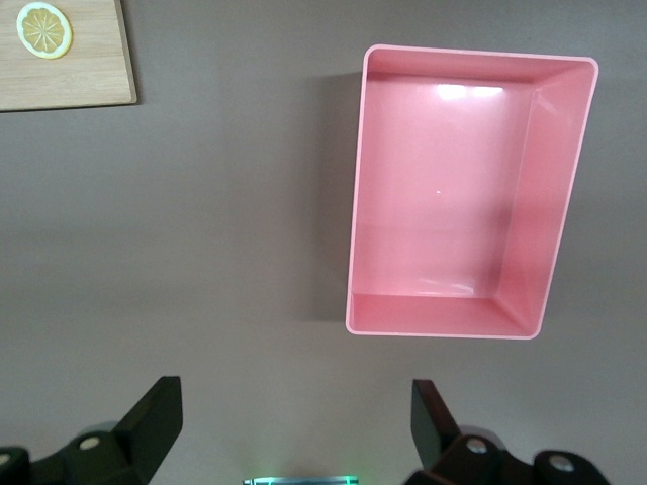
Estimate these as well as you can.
Measured across, the pink bin at [470, 138] comes to 9.9 in.
